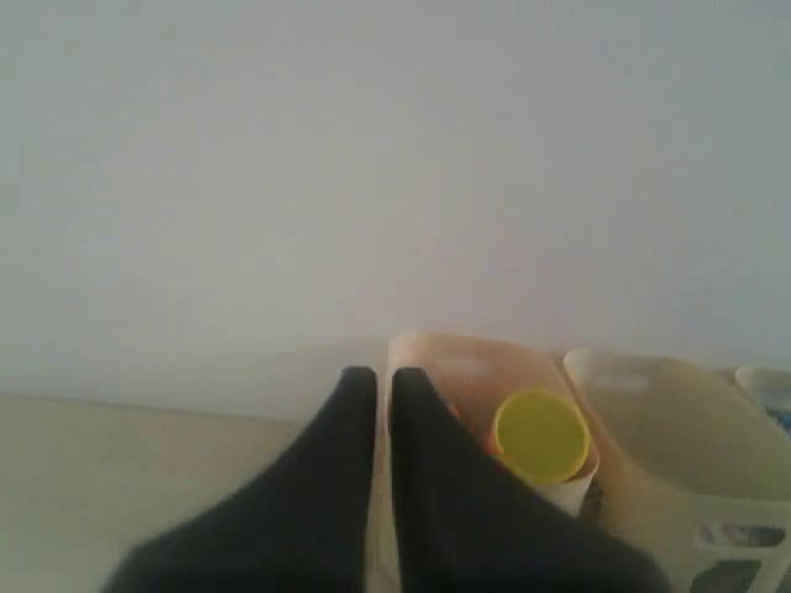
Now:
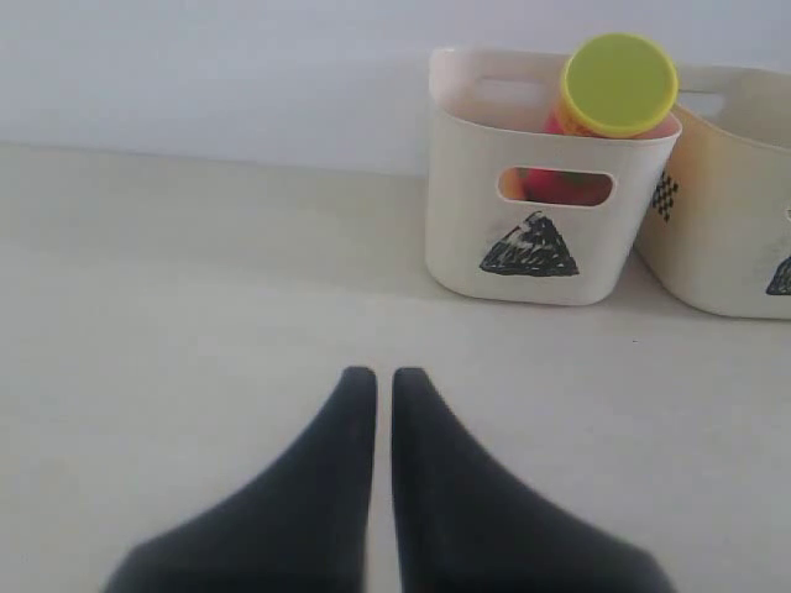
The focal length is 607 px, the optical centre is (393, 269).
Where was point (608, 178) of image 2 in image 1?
hidden
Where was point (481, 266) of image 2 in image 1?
hidden
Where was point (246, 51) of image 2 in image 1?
[229, 327]
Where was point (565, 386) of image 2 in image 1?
out of view
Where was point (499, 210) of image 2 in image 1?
hidden
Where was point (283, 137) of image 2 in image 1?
[256, 396]
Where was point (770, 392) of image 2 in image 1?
out of view
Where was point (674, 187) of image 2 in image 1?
[600, 495]
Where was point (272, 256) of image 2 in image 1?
hidden
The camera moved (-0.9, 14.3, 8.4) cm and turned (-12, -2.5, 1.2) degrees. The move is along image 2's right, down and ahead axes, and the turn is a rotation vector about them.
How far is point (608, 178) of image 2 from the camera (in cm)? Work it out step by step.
Same point in image 1: hidden, so can't triangulate
Depth by eye ≈ 41.6 cm
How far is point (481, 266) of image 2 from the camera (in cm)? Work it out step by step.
Same point in image 1: hidden, so can't triangulate
Depth by eye ≈ 45.2 cm
